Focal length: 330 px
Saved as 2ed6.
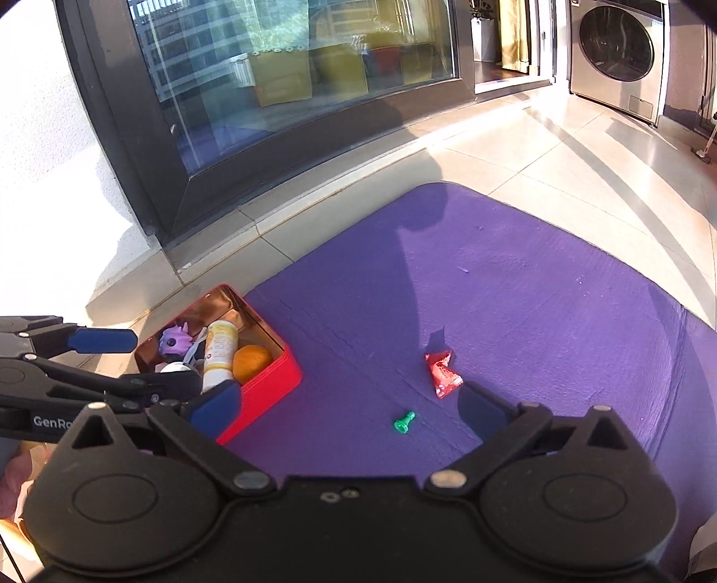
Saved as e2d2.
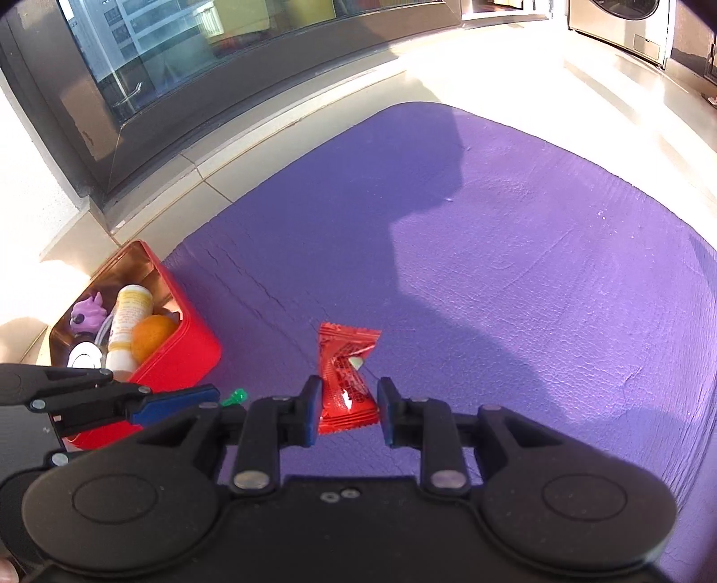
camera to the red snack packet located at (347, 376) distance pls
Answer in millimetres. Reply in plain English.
From the lens, the red snack packet located at (347, 376) is about 140 mm away.
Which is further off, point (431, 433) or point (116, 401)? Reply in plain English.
Of point (431, 433) and point (116, 401), the one sitting further away is point (116, 401).
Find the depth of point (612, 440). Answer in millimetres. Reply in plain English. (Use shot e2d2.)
The camera sees point (612, 440) at a depth of 190 mm.
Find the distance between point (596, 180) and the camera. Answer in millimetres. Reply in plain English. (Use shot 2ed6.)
Measured from the camera, point (596, 180) is 695 mm away.
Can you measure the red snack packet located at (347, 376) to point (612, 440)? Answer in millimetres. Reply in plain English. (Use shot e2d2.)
The straight-line distance between the red snack packet located at (347, 376) and point (612, 440) is 229 mm.
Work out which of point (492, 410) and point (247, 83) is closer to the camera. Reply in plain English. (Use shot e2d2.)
In the comparison between point (492, 410) and point (247, 83), the closer to the camera is point (492, 410).
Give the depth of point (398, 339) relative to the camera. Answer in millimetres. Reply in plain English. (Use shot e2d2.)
From the lens, point (398, 339) is about 278 mm away.
